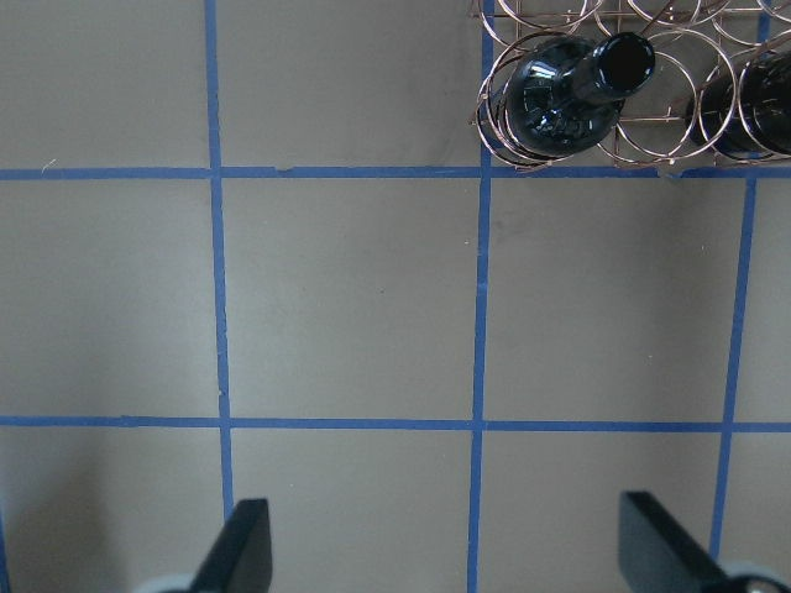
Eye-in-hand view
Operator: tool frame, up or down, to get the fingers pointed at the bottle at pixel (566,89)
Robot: up
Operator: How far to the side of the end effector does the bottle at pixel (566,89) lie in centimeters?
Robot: right by 8.1 centimetres
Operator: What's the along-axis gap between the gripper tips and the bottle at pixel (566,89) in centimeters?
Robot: 17.4 centimetres
